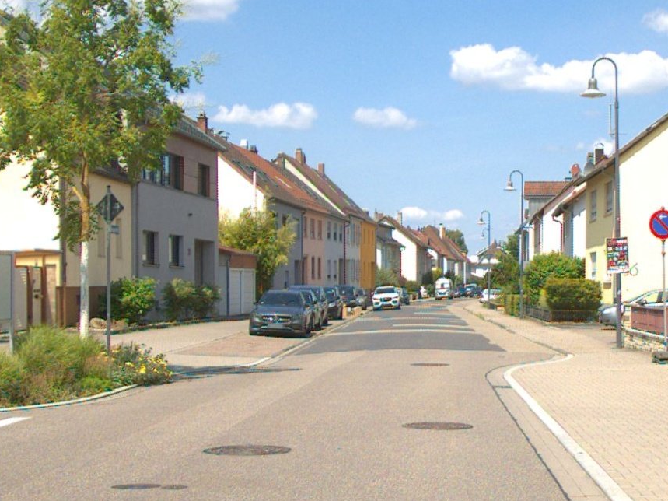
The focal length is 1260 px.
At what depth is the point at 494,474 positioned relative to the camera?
10419 mm

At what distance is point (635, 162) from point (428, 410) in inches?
1495

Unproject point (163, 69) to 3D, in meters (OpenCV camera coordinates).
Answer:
(-2.80, -2.85, 21.32)

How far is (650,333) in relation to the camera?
2836 centimetres

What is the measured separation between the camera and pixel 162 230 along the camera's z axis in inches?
2096

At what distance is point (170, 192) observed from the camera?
5444 cm

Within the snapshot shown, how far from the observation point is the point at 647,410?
1537 centimetres

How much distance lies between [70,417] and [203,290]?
3823cm

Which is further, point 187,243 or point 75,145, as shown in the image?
point 187,243

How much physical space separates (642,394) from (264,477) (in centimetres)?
894

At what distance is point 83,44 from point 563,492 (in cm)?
1411

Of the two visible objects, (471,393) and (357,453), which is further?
(471,393)

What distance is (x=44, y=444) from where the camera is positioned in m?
12.7

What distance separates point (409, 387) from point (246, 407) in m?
4.15

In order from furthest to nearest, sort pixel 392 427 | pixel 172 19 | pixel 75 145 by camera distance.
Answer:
pixel 172 19 → pixel 75 145 → pixel 392 427

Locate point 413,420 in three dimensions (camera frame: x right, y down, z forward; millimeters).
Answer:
(939, 1914, 14788)

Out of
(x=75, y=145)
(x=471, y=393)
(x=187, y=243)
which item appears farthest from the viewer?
(x=187, y=243)

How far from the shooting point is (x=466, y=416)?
50.2 ft

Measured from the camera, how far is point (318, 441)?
1271 centimetres

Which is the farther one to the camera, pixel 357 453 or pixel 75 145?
pixel 75 145

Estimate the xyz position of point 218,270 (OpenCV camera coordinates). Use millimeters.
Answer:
(-5600, 943, 62385)

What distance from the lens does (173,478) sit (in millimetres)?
10285

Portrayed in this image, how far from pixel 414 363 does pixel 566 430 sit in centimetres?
1245
